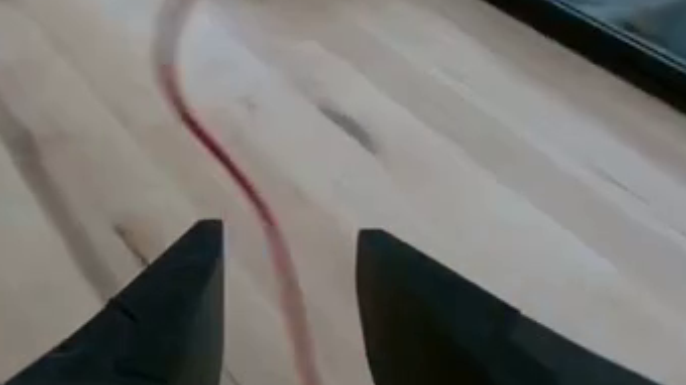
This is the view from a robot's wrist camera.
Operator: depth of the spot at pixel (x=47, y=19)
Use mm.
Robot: 273
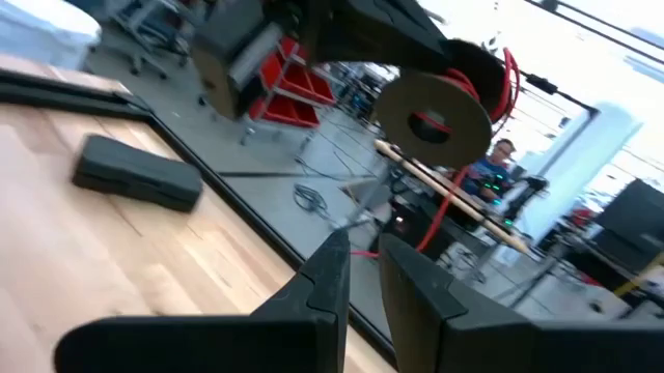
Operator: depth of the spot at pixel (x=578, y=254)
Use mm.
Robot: 2284
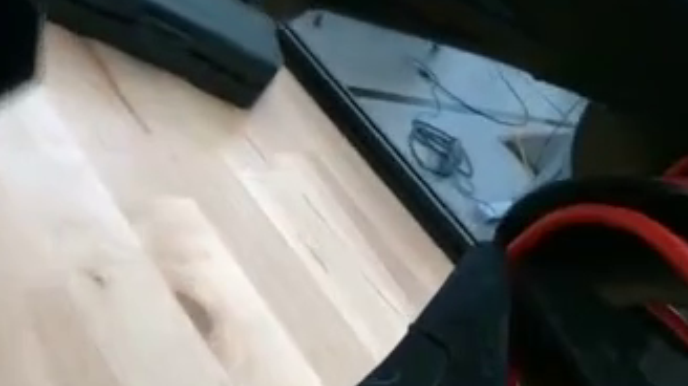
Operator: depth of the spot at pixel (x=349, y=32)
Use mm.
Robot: 3314
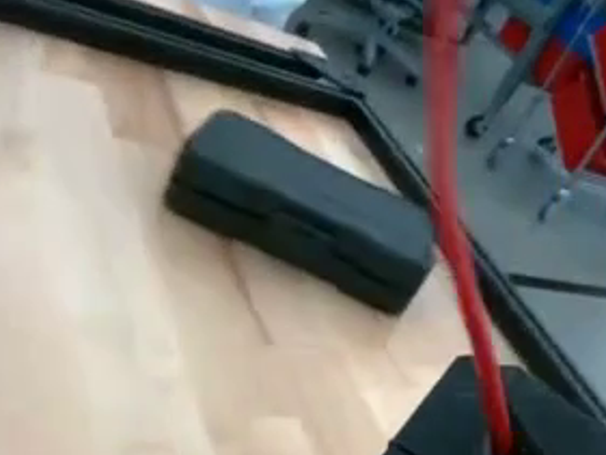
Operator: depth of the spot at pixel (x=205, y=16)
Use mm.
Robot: 697
